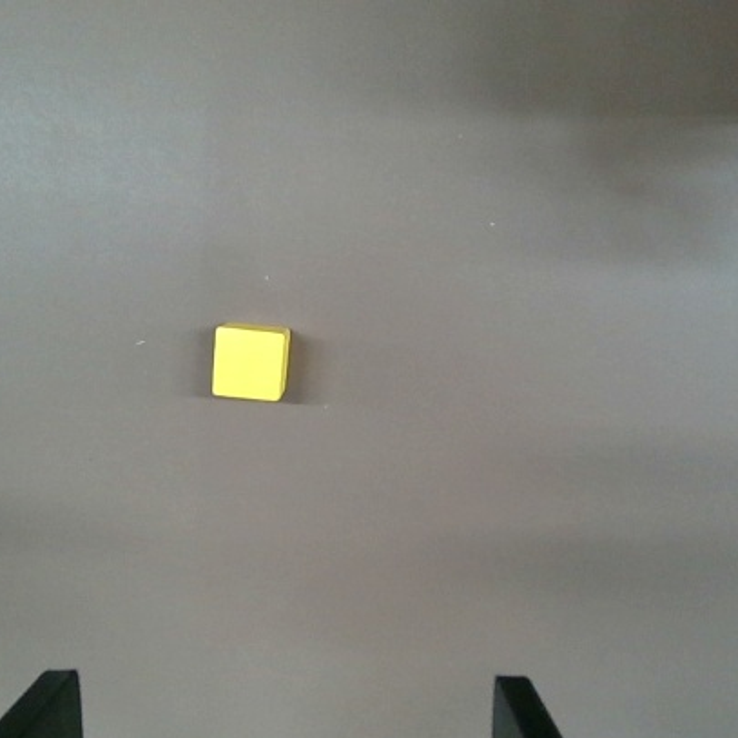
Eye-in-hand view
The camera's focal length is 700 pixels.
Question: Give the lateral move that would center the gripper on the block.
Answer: left by 0.051 m

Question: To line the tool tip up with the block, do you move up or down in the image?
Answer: up

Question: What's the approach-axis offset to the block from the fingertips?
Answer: 0.350 m

